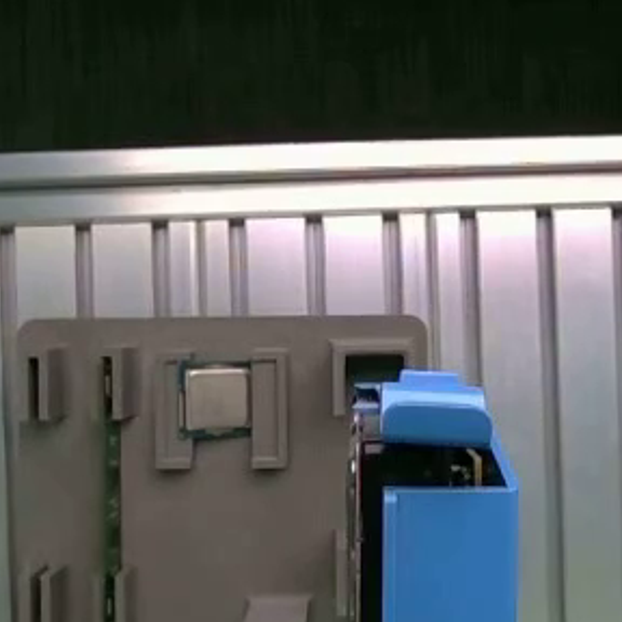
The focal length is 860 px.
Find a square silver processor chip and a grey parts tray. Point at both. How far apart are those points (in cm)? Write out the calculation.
Square silver processor chip: pixel (217, 407), depth ≈ 42.0 cm
Grey parts tray: pixel (178, 495), depth ≈ 42.9 cm
Gap across the image ≈ 5.0 cm
Depth gap = 42.9 - 42.0 = 0.9 cm
Distance = √(gap across the image² + depth gap²) = √(5.0² + 0.9²) = 5.1 cm
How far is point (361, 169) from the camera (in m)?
0.438
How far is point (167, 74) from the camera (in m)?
1.254
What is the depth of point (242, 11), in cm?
125.6
